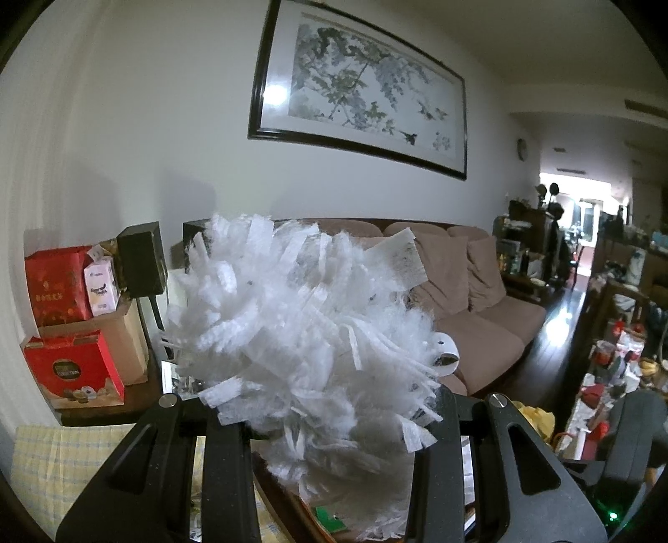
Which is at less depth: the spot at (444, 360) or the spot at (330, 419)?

the spot at (330, 419)

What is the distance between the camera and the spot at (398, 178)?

147.9 centimeters

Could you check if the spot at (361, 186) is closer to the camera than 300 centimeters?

yes

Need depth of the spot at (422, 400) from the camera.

6.4 centimeters

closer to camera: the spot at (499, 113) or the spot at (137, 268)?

the spot at (137, 268)

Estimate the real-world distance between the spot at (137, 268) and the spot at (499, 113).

333.4 centimeters

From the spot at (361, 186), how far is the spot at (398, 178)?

28.9 centimeters

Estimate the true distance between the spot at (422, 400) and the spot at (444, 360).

100.6 centimeters

